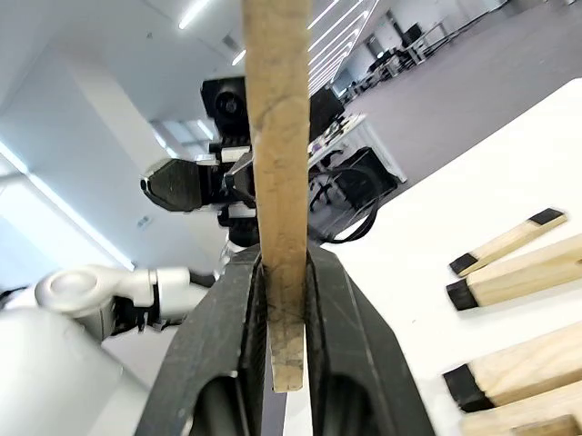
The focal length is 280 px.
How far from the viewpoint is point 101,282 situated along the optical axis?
0.290 metres

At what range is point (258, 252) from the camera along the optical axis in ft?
0.267

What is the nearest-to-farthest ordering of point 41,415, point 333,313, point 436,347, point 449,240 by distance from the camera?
point 333,313, point 41,415, point 436,347, point 449,240

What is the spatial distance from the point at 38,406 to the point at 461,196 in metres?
0.588

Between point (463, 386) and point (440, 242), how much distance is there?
0.804ft

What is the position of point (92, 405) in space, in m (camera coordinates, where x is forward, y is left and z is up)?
(0.203, 0.144, -0.125)

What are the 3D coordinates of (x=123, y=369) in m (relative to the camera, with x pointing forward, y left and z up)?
(0.242, 0.143, -0.117)

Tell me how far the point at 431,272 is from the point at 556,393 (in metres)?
0.223

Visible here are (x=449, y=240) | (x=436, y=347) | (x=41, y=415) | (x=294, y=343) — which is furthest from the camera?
(x=449, y=240)

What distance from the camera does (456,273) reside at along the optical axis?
353 mm

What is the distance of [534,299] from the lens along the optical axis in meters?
0.269

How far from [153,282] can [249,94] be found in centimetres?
31.4

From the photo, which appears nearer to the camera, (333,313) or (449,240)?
(333,313)

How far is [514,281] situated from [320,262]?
29.5 cm

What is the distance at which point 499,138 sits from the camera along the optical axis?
1.797 ft

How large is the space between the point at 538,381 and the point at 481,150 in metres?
0.502

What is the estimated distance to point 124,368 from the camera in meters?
0.245

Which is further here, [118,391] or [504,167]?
[504,167]

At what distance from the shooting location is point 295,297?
8.5 centimetres

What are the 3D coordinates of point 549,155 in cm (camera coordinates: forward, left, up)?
(41.6, -39.7, 12.2)

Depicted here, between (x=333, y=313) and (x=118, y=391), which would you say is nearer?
(x=333, y=313)

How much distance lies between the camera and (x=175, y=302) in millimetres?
327

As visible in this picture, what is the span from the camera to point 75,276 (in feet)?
0.916
